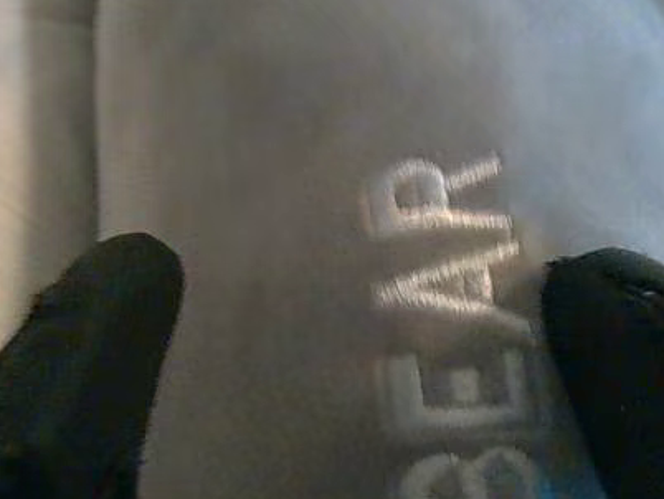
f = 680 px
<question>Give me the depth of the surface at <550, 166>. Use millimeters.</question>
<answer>120 mm.</answer>
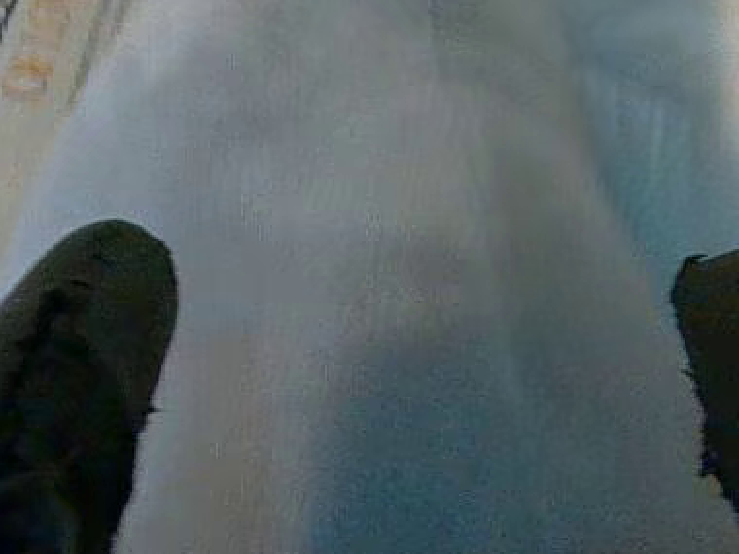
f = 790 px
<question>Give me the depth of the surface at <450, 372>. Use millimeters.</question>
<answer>125 mm.</answer>
